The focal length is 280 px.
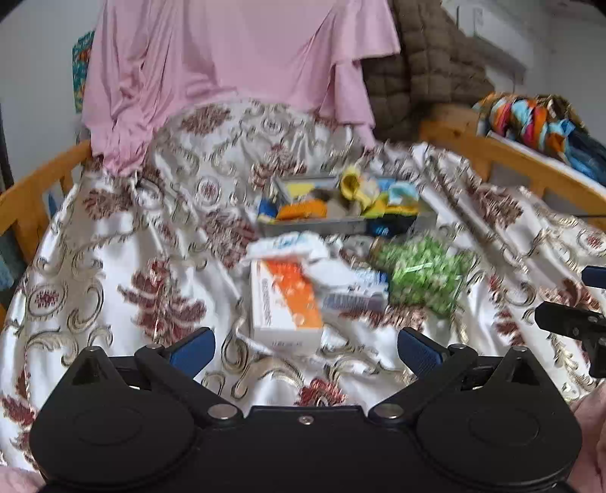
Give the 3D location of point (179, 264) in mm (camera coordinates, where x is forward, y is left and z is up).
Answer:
(407, 196, -5)

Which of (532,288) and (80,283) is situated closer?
(80,283)

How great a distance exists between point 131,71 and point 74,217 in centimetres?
80.4

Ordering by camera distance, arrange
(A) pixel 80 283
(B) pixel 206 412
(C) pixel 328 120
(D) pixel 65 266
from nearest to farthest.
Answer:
(B) pixel 206 412 → (A) pixel 80 283 → (D) pixel 65 266 → (C) pixel 328 120

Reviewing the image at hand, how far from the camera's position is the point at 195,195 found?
1.953ft

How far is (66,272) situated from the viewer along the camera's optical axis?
280mm

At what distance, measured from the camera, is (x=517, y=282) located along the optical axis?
37.9 centimetres

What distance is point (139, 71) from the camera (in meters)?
0.777

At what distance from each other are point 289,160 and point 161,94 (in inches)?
25.63

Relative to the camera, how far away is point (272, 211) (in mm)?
569

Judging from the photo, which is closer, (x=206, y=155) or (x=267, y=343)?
(x=267, y=343)

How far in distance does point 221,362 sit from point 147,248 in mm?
194

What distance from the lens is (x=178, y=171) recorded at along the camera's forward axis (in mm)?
615

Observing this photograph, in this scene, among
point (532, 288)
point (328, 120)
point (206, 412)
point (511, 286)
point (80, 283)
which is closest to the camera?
point (206, 412)

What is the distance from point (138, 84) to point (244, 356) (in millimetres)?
1125

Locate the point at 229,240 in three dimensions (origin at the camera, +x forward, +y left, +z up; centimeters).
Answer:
(48.7, 13.6, 3.6)

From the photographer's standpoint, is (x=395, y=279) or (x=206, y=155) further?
(x=206, y=155)

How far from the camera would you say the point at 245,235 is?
51.4 cm

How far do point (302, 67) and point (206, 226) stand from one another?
0.902 metres

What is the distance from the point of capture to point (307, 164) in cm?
74.3

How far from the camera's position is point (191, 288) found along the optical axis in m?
0.372

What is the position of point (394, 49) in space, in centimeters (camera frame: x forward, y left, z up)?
(73.5, -30.1, 72.7)

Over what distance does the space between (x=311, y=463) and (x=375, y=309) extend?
354 mm
